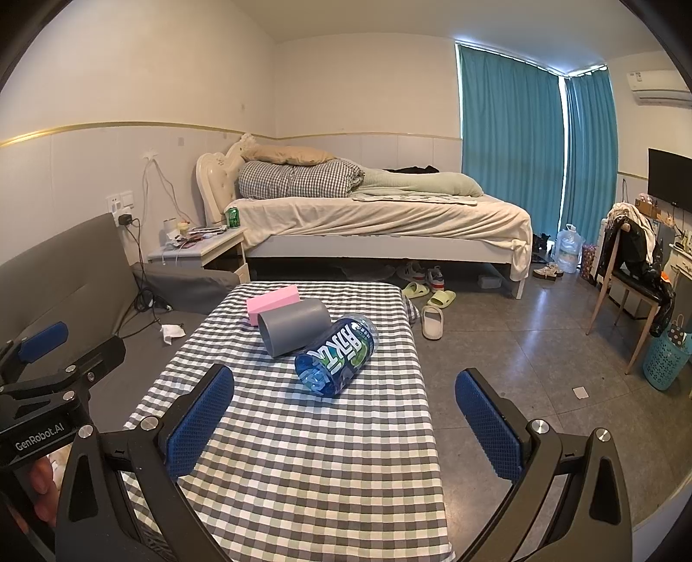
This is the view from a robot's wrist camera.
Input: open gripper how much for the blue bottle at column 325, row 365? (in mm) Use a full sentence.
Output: The blue bottle at column 325, row 365 measures 65 mm across.
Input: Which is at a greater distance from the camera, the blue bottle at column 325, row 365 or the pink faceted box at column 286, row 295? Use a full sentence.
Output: In terms of distance to the camera, between the blue bottle at column 325, row 365 and the pink faceted box at column 286, row 295 the larger belongs to the pink faceted box.
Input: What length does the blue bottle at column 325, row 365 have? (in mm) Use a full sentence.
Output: End to end, the blue bottle at column 325, row 365 spans about 122 mm.
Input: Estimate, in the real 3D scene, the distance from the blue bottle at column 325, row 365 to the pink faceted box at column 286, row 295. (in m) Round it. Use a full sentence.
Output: The estimated distance from the pink faceted box at column 286, row 295 to the blue bottle at column 325, row 365 is 0.20 m.
